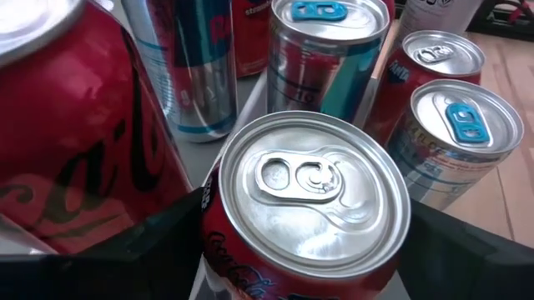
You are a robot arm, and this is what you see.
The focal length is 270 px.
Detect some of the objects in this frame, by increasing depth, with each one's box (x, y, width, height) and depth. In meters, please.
1. silver blue can: [268, 0, 122, 122], 0.108 m
2. silver blue can: [386, 79, 138, 131], 0.126 m
3. silver blue can: [122, 0, 115, 142], 0.131 m

